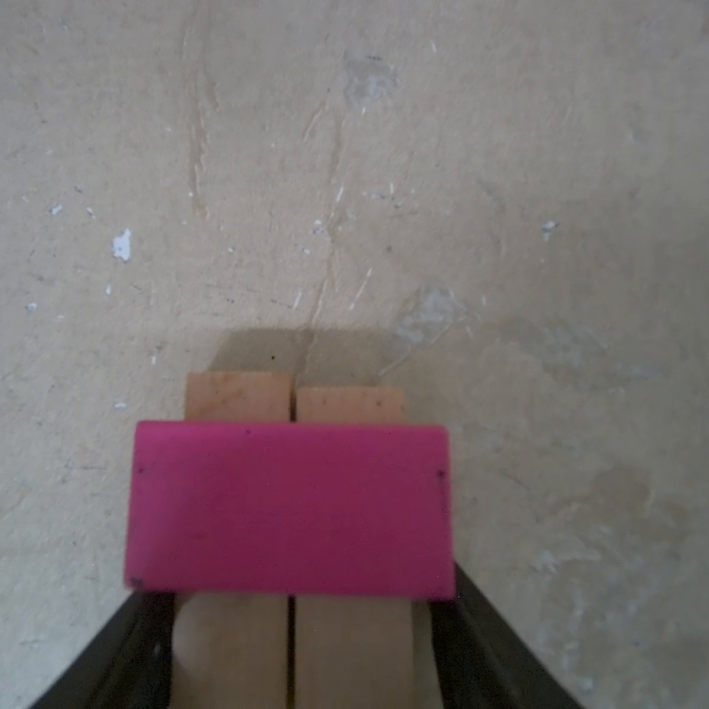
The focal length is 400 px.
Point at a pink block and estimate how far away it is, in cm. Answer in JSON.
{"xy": [269, 508], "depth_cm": 7.4}
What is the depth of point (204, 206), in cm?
11.5
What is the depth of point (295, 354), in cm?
10.8
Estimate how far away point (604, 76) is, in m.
0.12
